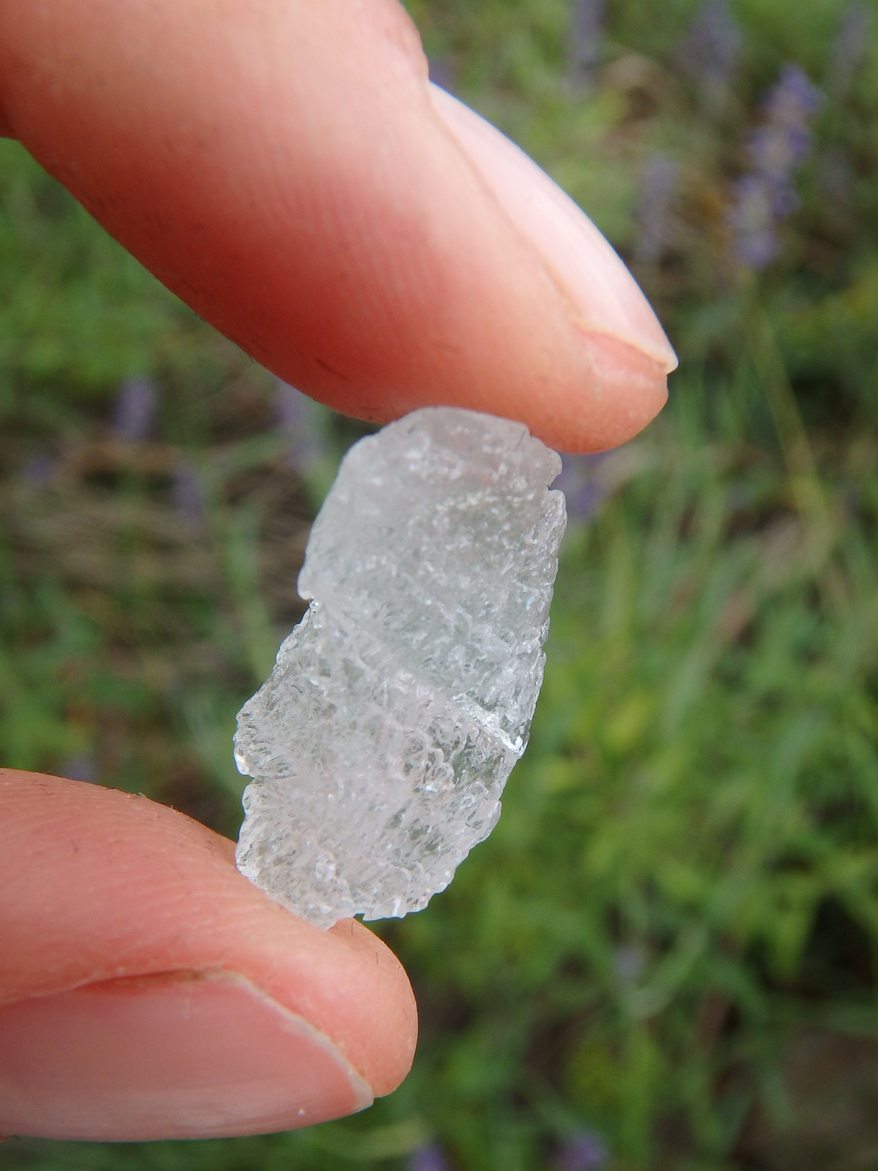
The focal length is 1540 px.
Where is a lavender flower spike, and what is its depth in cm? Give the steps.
Location: (773, 168)
Edge pixels: (747, 266), (801, 69)
Span in pixels = √((801 - 747)² + (266 - 69)²) = 204 px
Physical span ≈ 4.2 cm
Distance from the camera = focal length × physical span / span in pixels = 1540 × 4.2 / 204 = 31.7 cm
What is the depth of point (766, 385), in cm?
35.1
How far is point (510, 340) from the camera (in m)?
0.171
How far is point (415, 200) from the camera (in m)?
0.169
